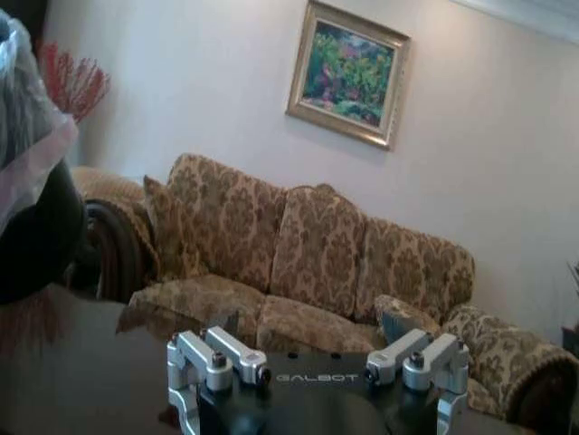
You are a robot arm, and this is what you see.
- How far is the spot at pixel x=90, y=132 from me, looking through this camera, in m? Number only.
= 2.09
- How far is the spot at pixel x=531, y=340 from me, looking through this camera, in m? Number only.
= 1.30
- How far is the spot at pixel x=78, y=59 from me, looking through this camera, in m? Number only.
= 2.10
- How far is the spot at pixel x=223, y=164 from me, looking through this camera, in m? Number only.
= 2.11
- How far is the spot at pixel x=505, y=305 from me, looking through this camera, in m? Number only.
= 2.17
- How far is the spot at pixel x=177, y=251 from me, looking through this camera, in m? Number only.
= 1.40
